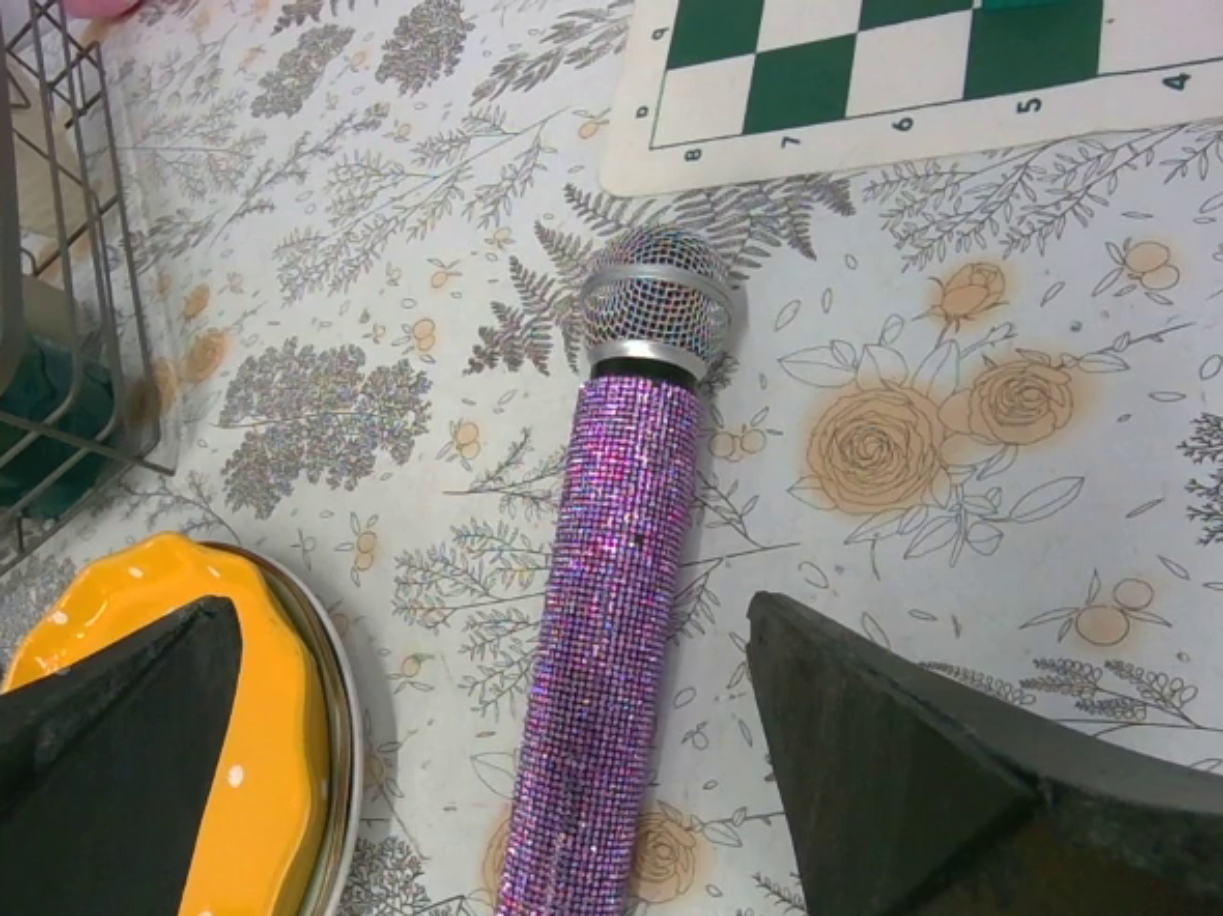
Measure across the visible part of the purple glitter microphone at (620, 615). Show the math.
Actual span ~ 3.7 cm
Opposite edges: (545, 603), (668, 623)
Apparent span = sqrt((668 - 545)**2 + (623 - 603)**2) = 125 px
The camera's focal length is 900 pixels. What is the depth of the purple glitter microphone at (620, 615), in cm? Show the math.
Depth = focal length * actual span / apparent span = 900 * 3.7 / 125 = 26.6 cm
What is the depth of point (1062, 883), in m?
0.067
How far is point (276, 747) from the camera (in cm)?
31.3
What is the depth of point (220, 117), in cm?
52.8
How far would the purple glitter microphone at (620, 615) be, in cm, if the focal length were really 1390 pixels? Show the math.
Depth = focal length * actual span / apparent span = 1390 * 3.7 / 125 = 41.1 cm
